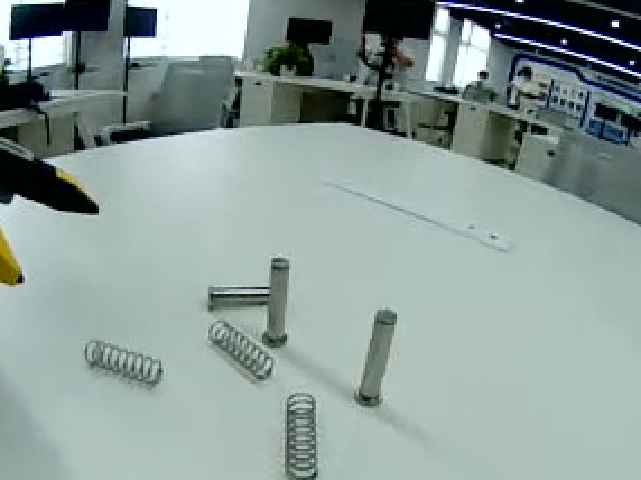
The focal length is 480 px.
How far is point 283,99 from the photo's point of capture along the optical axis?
4.04 metres

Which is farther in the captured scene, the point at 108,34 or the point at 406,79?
the point at 406,79

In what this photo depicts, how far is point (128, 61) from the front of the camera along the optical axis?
435.7 cm

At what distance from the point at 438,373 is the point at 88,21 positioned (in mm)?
4797

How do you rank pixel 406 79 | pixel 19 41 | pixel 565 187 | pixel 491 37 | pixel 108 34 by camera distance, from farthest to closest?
pixel 491 37, pixel 406 79, pixel 108 34, pixel 19 41, pixel 565 187

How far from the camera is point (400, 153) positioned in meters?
1.06

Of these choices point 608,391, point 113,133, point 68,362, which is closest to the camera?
point 68,362

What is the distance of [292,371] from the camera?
0.29 metres

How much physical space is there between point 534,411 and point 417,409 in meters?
0.08

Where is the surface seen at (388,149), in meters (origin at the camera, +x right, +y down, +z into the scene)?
(0.154, -0.215, 1.081)

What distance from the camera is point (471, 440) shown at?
9.60 inches

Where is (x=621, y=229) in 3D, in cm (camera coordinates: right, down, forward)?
(60.3, -5.4, 82.4)

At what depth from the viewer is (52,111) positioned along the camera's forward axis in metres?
1.94

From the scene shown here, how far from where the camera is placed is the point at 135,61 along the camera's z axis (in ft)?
14.88

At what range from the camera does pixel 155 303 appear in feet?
1.13

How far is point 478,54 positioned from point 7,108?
22.343 feet

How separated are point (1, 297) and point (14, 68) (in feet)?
14.93

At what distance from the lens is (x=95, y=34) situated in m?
4.12

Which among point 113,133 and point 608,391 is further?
point 113,133

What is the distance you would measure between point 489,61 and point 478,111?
2.44 metres

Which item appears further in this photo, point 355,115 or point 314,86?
point 355,115

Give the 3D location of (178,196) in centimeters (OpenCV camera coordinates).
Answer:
(-18.2, -6.2, 59.3)

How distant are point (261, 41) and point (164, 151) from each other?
17.298 ft
